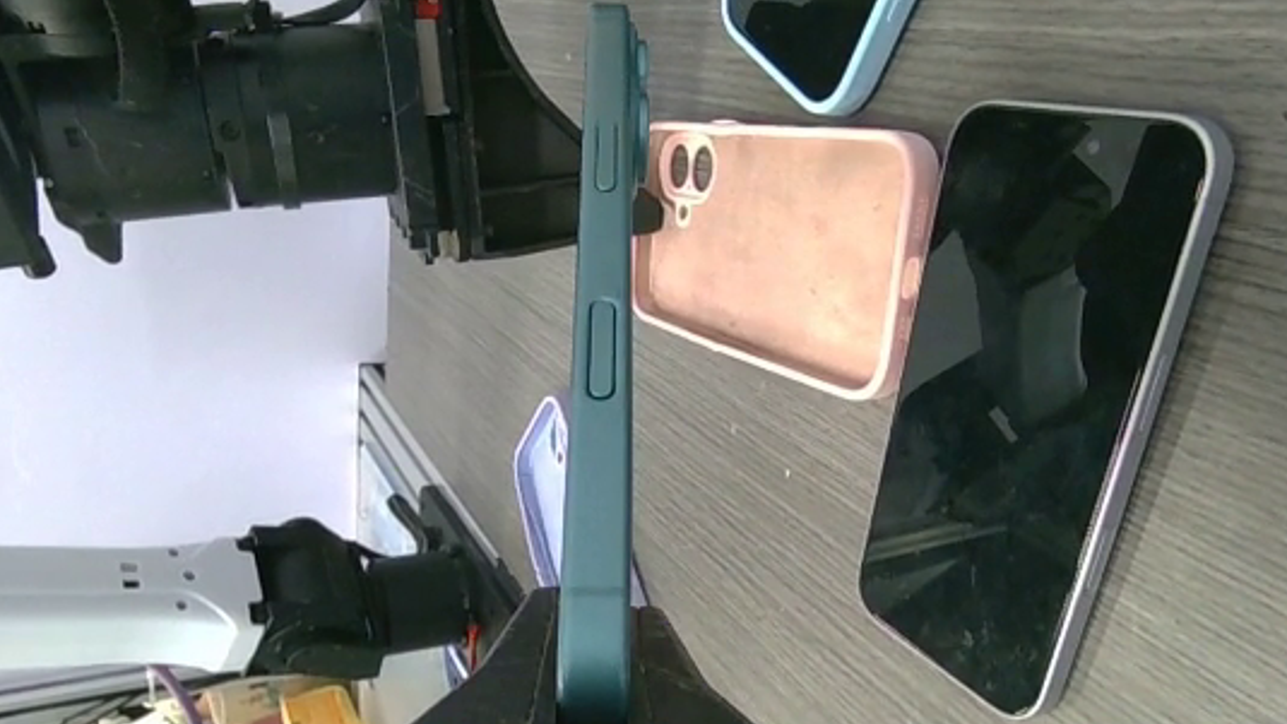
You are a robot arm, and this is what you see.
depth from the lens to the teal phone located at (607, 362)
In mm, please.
120mm
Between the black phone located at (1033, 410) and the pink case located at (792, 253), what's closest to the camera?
the black phone
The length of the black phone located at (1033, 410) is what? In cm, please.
14.4cm
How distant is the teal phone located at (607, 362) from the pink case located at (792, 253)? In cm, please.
20.9cm
